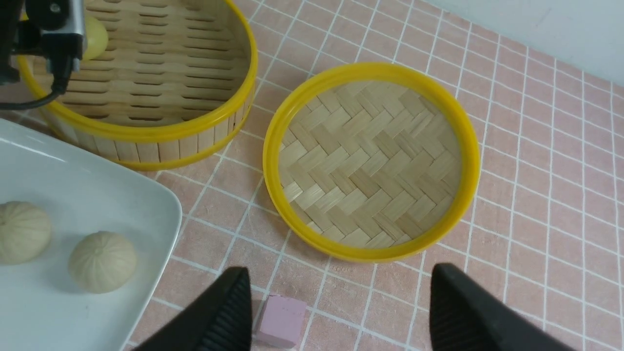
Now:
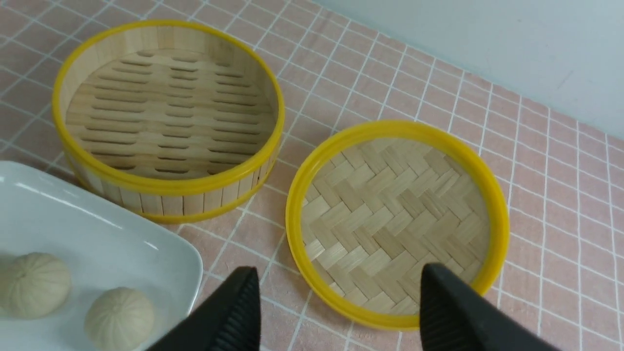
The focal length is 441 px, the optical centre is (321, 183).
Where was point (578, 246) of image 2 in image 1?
[549, 181]
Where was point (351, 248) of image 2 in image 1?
[328, 189]
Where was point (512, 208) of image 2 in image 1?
[486, 147]
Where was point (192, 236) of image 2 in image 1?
[170, 181]
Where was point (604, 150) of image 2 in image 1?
[580, 87]
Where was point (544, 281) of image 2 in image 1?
[515, 214]
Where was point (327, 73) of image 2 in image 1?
[303, 15]
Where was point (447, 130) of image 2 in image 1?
[425, 72]
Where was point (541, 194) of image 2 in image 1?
[516, 132]
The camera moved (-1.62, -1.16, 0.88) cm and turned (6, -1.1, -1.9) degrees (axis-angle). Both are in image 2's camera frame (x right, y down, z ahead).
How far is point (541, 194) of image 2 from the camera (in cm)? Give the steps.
In image 1: (516, 132)
Lens distortion: small
With the camera's turn undone = (516, 132) rotated by (-6, 1.1, 1.9) degrees = (526, 185)
Parallax in x = 526 - 541 = -15 px
Pixels from centre = 526 - 321 = 205 px
Depth = (focal length · move right - pixels from centre · move ahead) / parallax = (441 · (-1.62) - 205 · 0.88) / (-15) = (-714.42 - 180.4) / (-15) = -894.82 / (-15) = 59.7 cm
